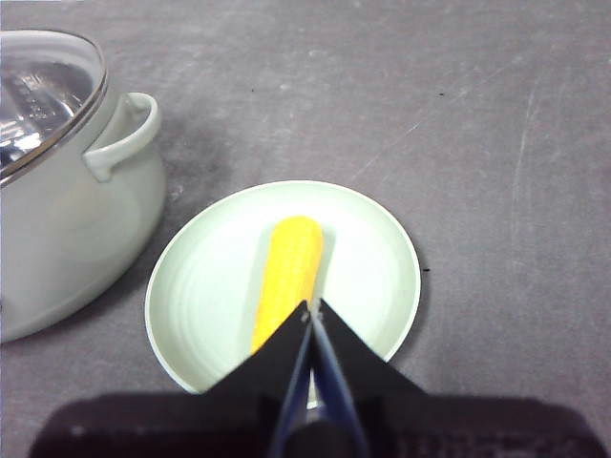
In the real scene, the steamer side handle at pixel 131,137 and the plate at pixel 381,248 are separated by 7.8 inches, point to point.
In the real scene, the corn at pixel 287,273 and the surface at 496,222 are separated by 7.3 inches, point to point.
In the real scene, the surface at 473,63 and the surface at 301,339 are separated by 20.3 inches, point to point.
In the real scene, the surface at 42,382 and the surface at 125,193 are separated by 5.8 inches, point to point.
